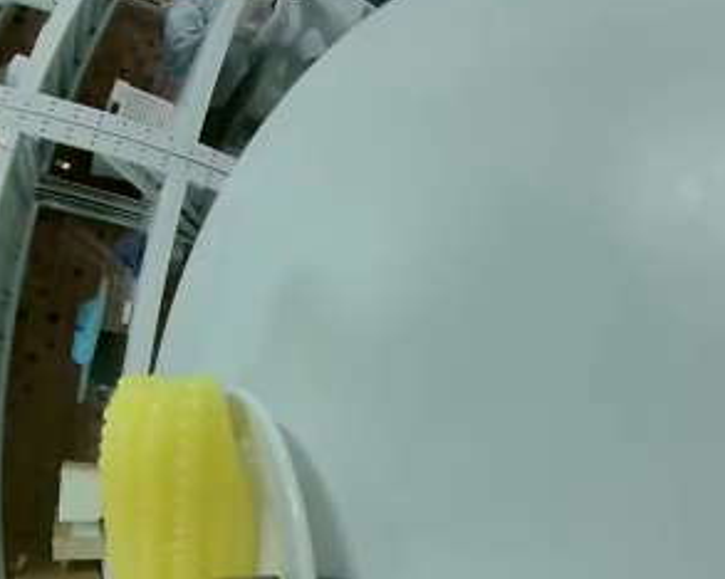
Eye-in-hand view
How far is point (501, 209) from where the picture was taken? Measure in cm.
roughly 9.2 centimeters
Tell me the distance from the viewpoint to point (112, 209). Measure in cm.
roughly 116.6 centimeters
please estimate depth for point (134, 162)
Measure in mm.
roughly 785 millimeters
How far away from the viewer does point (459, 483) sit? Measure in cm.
roughly 7.8 centimeters
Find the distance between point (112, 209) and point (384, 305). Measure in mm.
roughly 1398 millimeters
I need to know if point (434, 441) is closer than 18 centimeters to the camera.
yes
